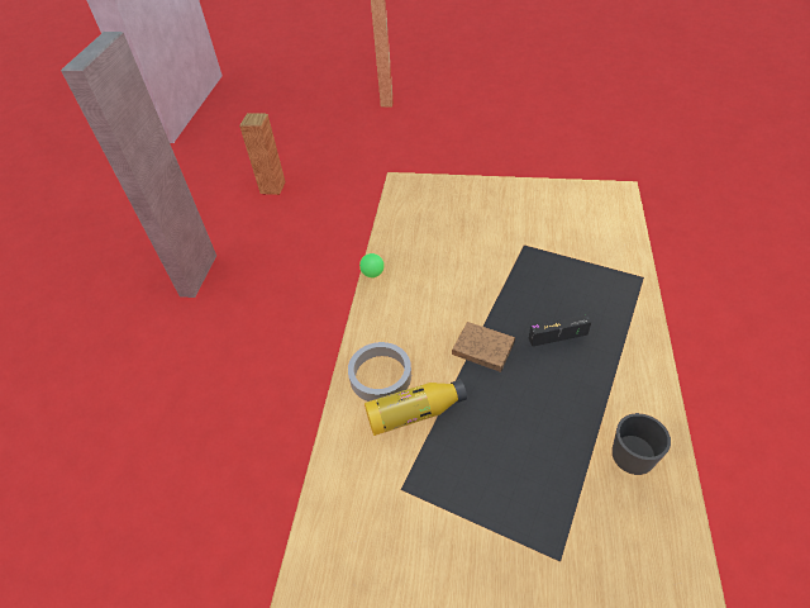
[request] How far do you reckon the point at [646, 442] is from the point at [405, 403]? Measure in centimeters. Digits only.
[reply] 32.5
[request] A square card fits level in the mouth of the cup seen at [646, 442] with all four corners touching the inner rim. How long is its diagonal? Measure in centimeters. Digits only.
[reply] 5.7
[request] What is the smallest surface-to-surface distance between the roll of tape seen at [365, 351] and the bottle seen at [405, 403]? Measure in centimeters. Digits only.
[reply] 0.9
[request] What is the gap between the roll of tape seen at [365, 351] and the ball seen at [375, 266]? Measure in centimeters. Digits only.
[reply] 15.1
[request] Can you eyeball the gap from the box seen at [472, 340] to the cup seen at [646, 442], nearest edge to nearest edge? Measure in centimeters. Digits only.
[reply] 18.2
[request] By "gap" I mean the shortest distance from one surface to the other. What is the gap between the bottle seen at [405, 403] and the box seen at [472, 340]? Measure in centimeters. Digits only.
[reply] 5.5
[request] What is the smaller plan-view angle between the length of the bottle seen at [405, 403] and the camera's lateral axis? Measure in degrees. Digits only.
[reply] 18
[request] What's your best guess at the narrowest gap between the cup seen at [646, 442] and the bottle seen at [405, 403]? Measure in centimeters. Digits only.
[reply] 19.9
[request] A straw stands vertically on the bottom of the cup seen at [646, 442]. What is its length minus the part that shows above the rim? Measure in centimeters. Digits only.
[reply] 4.5
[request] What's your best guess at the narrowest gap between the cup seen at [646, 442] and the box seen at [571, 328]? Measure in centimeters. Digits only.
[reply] 17.1
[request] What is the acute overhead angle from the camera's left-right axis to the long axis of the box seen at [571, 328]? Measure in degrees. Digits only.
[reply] 12
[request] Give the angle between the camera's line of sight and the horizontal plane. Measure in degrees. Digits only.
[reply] 48
